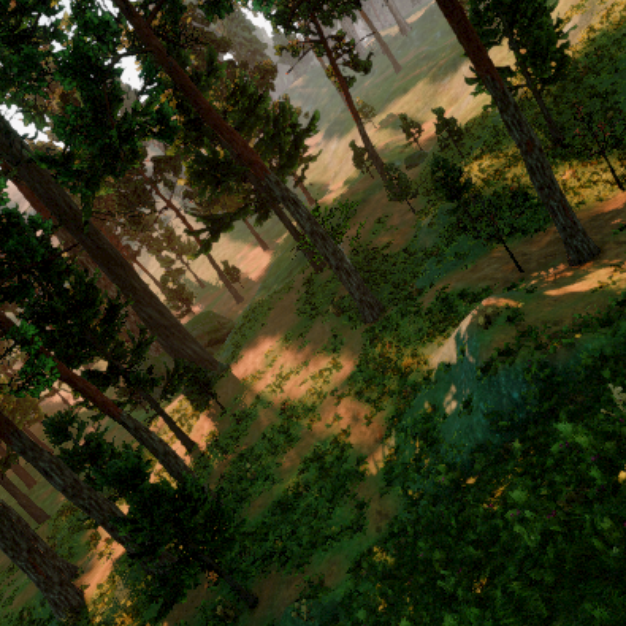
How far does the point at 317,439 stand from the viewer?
2046 centimetres

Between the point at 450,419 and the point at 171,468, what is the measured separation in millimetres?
10296

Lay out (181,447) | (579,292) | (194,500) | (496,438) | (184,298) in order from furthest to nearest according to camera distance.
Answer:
(184,298) → (181,447) → (194,500) → (579,292) → (496,438)

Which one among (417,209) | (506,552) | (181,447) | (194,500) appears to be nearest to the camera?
(506,552)

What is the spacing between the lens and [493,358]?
12863 millimetres

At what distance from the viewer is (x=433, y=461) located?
46.1 feet

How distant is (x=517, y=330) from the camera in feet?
44.0

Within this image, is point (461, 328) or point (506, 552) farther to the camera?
point (461, 328)

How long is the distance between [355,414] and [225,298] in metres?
38.4

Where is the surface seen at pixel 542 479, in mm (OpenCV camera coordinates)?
(4056, 2923, 8819)

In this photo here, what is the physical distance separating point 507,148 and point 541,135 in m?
2.04

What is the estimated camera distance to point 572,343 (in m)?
11.9

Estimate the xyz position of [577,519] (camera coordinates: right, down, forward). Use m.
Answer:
(3.01, 2.33, 5.68)

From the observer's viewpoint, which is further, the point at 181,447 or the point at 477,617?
the point at 181,447

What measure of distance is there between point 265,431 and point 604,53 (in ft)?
79.4

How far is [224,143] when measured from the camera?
32489mm

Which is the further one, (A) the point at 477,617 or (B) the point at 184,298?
(B) the point at 184,298

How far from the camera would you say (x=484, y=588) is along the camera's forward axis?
23.8ft

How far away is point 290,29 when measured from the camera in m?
30.2

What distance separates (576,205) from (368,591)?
15.0 meters

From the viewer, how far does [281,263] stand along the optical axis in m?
49.0

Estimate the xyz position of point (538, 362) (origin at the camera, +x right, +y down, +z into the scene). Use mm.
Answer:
(5433, 1179, 12020)

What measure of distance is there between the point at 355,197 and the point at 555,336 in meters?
31.5
